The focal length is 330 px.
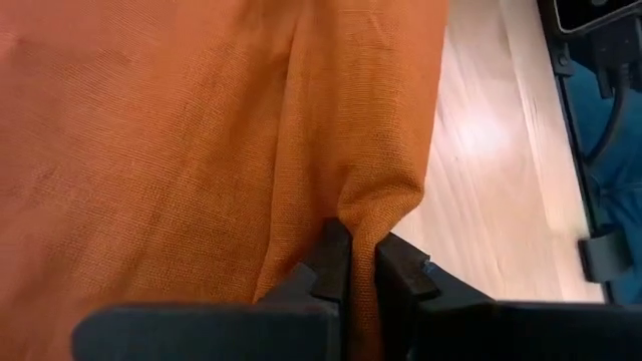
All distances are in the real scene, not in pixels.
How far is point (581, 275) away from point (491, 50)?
140 millimetres

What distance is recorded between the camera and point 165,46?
3.87 inches

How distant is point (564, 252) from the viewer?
183 mm

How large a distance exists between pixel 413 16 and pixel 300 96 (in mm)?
46

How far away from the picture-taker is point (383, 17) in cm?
10.4

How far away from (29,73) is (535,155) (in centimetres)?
22.1

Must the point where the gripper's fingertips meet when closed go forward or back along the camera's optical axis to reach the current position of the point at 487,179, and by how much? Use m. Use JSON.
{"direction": "forward", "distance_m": 0.050}

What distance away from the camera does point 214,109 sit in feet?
0.333

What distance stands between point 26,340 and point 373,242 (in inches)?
3.41

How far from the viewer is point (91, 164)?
3.35 inches

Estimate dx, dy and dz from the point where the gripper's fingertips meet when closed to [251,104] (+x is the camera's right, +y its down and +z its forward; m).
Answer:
(-0.035, -0.046, 0.000)

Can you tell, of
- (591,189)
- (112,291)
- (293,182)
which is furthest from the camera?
(591,189)

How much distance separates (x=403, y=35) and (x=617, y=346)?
0.095 meters

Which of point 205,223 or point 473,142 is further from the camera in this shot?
point 473,142

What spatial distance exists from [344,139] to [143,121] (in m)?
0.058

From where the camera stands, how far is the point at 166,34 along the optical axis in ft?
0.325

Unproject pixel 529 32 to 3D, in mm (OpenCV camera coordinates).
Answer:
(130, -96, 203)

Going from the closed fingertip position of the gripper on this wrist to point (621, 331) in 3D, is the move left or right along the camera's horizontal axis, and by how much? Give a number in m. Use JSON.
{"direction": "right", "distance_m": 0.022}

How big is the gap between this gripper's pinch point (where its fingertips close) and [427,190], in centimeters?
4.9

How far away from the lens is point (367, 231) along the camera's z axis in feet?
0.296

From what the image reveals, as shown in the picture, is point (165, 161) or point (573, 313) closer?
point (573, 313)

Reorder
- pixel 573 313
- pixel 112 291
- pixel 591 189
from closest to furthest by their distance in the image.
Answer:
pixel 573 313, pixel 112 291, pixel 591 189

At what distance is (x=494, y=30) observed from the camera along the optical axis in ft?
0.603

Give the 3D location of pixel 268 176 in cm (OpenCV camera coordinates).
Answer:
(-1.8, -0.2, 10.7)

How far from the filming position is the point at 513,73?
7.33 inches

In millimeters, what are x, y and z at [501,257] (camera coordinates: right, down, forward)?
(86, 35, 156)

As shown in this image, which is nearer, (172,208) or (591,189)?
(172,208)
